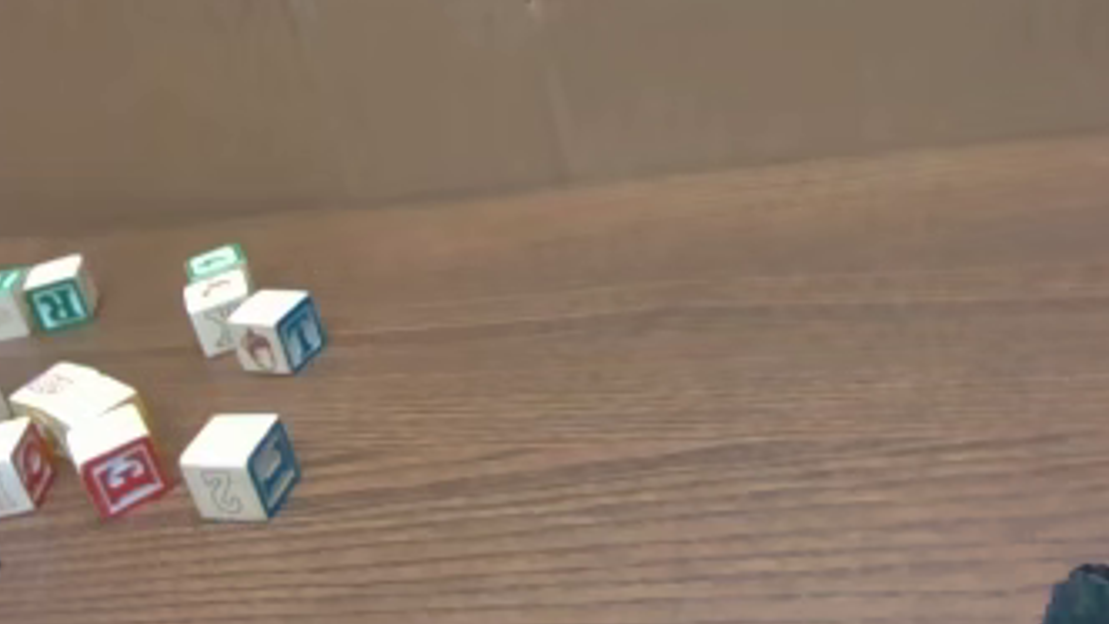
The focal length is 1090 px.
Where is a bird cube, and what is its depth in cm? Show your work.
Location: (242, 472)
Endpoints: (182, 467), (298, 467)
Size in pixels = 298 − 182 = 116 px
Actual size ≈ 4.5 cm
Depth = focal length × actual size / size in pixels = 1090 × 4.5 / 116 = 42.3 cm
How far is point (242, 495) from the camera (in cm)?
42.0
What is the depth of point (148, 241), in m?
0.727
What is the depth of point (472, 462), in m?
0.430
